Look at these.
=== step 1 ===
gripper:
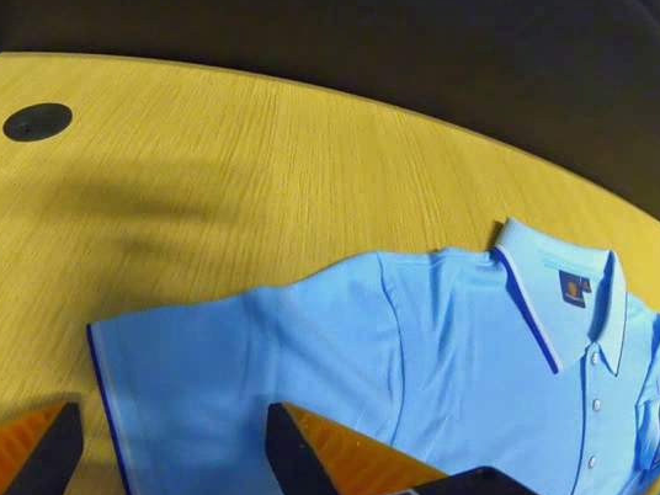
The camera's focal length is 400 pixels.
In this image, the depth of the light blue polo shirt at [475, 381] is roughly 7 inches.
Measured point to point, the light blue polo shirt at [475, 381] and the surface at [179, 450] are 6 inches apart.
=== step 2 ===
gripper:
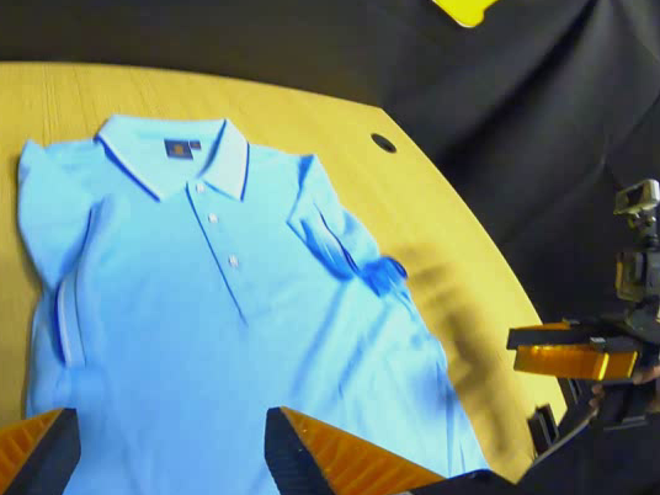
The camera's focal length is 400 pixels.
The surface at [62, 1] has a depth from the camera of 10 inches.
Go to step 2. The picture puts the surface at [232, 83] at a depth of 21 inches.
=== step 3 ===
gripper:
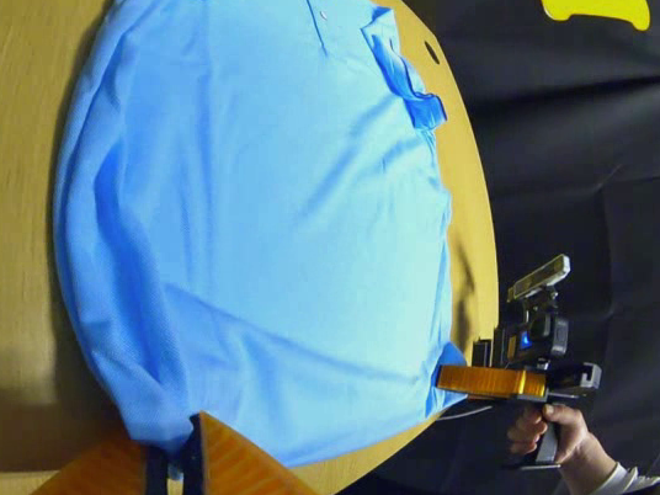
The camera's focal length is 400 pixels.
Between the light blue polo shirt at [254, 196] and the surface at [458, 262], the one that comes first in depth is the light blue polo shirt at [254, 196].
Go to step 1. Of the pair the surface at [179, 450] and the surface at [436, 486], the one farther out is the surface at [179, 450].
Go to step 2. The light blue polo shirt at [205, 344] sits 10 inches from the camera.
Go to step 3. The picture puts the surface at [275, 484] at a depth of 3 inches.
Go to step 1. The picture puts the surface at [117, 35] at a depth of 10 inches.
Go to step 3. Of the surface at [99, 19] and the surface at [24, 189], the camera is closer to the surface at [24, 189].
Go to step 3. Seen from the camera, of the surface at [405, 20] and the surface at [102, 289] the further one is the surface at [405, 20].
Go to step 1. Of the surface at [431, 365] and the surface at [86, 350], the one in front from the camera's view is the surface at [86, 350].
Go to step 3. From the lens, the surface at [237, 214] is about 7 inches away.
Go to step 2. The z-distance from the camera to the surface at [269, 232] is 15 inches.
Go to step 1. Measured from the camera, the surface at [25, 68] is 9 inches away.
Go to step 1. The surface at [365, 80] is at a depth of 13 inches.
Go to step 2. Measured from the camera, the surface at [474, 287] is 22 inches away.
